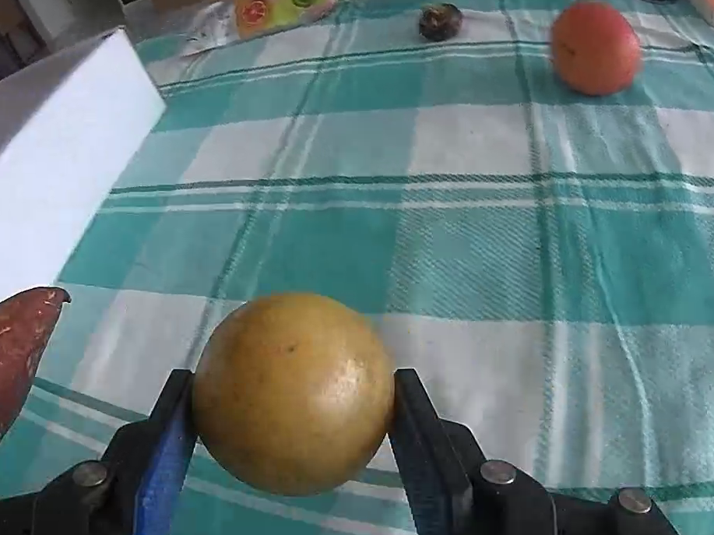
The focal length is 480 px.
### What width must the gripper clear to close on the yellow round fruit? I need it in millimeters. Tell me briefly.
It measures about 43 mm.

